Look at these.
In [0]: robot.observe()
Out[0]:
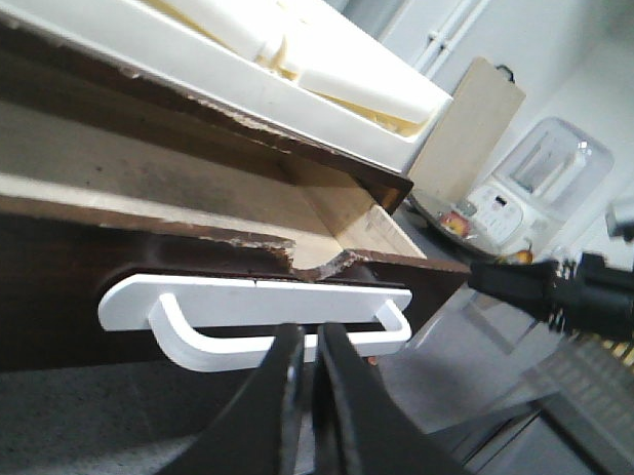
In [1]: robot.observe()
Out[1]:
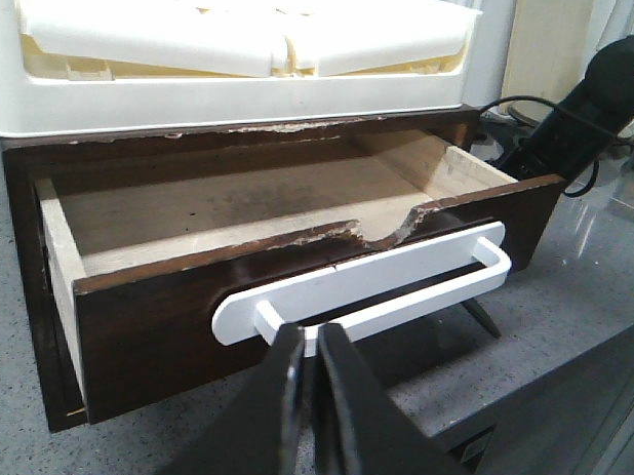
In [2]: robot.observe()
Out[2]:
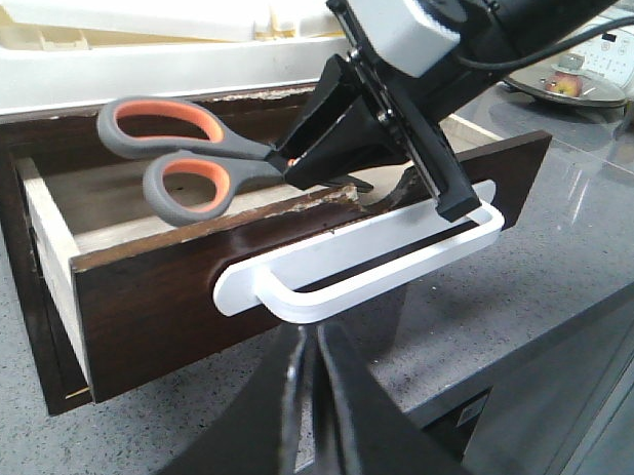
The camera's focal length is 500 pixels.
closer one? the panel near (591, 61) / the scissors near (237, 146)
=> The scissors
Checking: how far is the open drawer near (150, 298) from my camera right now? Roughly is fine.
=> 213 mm
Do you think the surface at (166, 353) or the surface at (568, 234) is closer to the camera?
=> The surface at (166, 353)
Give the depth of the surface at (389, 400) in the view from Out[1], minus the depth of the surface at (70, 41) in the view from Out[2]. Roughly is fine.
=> -171 mm
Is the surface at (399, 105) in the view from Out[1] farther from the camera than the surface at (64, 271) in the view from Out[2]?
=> Yes
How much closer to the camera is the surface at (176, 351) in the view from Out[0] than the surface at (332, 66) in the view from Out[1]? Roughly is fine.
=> 130 mm
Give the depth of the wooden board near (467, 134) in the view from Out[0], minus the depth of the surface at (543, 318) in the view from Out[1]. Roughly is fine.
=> 661 mm
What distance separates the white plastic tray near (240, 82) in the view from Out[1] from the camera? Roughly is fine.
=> 298 mm
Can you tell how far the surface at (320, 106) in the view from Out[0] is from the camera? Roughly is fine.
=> 328 mm
